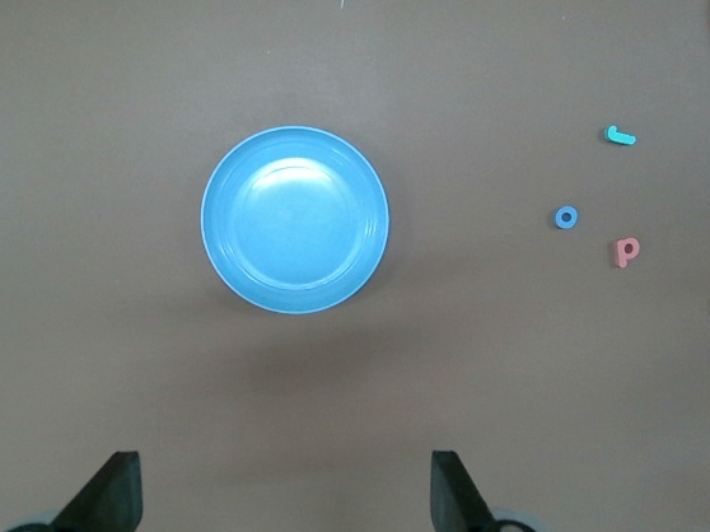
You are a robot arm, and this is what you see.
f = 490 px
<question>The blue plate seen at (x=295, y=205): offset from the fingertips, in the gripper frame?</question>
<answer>left by 15 mm, up by 105 mm, forward by 380 mm</answer>
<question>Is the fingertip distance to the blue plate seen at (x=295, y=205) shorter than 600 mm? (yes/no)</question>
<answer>yes</answer>
